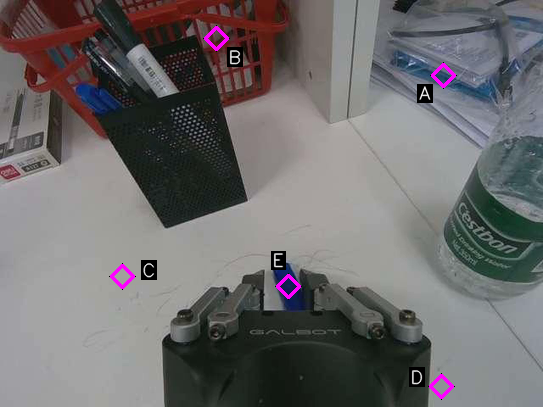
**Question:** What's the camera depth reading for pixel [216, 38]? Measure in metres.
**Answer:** 0.29

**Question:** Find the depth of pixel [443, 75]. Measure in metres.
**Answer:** 0.31

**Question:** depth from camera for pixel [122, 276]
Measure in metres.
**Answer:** 0.25

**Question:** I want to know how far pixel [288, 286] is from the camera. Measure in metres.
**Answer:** 0.21

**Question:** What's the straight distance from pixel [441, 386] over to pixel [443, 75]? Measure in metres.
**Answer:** 0.26

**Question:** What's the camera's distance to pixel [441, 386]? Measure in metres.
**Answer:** 0.18

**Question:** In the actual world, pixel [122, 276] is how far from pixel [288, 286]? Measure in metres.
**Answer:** 0.13

